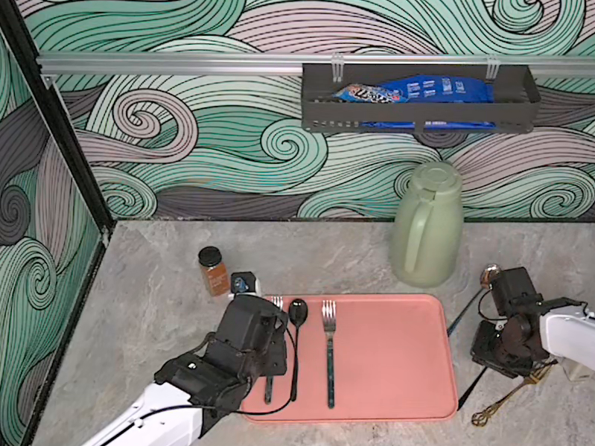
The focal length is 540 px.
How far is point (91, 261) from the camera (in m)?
1.220
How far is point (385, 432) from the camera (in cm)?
91.5
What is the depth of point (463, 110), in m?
0.914
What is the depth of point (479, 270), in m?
1.139
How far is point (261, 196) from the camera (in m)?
1.220
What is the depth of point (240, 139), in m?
1.117
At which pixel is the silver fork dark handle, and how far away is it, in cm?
(329, 307), 105.8 cm
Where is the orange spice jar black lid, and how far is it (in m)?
(210, 256), 1.040 m
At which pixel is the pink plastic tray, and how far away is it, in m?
(379, 358), 0.994 m
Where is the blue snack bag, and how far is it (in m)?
(415, 88), 0.945 m
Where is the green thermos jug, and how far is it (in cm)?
(427, 222), 94.9 cm
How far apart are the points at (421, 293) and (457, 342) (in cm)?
13.3
